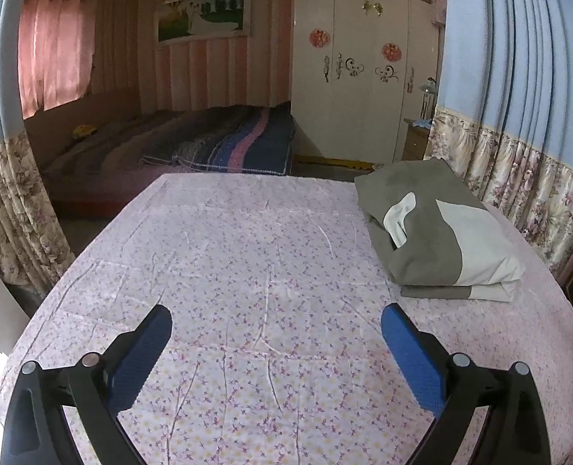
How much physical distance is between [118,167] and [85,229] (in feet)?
1.95

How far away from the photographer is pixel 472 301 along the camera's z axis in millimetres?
313

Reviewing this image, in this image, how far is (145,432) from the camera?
16.0cm

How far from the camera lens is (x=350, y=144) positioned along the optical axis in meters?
2.62

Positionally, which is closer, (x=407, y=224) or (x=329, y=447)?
(x=329, y=447)

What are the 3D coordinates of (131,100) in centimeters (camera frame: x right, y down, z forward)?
(-209.3, -182.9, 267.4)

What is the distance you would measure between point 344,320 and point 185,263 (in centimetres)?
24.2

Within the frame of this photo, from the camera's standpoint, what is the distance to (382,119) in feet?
7.98

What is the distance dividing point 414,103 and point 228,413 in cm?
298.6

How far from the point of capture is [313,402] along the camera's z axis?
0.689ft

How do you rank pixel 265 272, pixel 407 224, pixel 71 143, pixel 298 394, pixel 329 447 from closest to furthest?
pixel 329 447 < pixel 298 394 < pixel 407 224 < pixel 265 272 < pixel 71 143

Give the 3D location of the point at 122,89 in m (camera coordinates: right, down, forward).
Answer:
(-2.129, -1.914, 2.471)

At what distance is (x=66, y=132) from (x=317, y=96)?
8.549ft

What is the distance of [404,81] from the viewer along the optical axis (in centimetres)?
216.3

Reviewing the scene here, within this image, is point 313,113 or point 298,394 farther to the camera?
point 313,113

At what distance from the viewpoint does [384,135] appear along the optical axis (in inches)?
99.32

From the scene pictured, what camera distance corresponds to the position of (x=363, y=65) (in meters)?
2.12

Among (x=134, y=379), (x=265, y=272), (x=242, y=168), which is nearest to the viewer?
(x=134, y=379)

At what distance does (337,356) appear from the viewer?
255 mm

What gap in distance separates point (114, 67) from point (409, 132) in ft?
11.61

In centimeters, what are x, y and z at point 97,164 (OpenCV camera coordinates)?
(-134.9, -50.1, 142.4)

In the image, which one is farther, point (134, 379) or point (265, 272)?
point (265, 272)

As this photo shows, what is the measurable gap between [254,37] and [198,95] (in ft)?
3.44
